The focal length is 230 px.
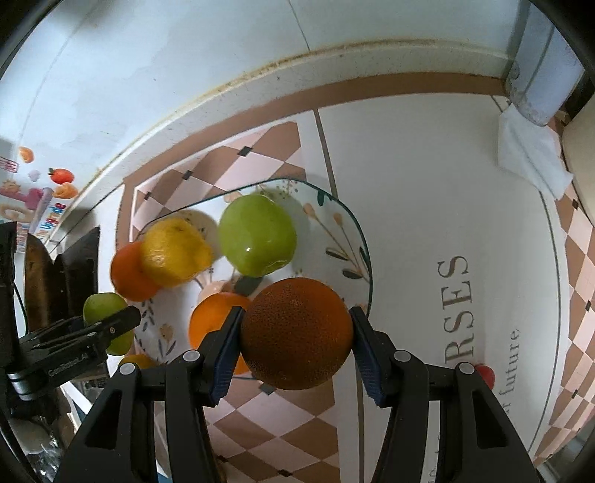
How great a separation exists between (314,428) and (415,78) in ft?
1.265

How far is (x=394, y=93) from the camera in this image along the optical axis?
0.616 ft

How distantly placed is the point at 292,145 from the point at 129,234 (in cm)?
26.7

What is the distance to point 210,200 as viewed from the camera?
0.199 meters

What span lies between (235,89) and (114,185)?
0.969 ft

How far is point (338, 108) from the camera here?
20.5cm

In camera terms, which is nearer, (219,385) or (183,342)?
(219,385)

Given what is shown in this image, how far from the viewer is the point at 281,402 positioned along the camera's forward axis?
7.13 inches

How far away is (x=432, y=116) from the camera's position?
17.4 cm

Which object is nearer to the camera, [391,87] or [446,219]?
[446,219]

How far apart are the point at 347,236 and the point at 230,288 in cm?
11.4

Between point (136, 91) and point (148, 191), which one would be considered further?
point (148, 191)

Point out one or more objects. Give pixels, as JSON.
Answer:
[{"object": "white cloth", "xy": [532, 156]}]

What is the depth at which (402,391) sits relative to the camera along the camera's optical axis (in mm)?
54

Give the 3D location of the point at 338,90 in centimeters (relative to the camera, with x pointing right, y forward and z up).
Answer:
(4.7, 20.6, 18.0)

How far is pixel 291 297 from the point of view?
0.094 metres

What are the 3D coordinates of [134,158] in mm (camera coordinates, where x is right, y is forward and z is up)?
(-247, 265, 144)

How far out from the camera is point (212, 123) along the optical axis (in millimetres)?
248
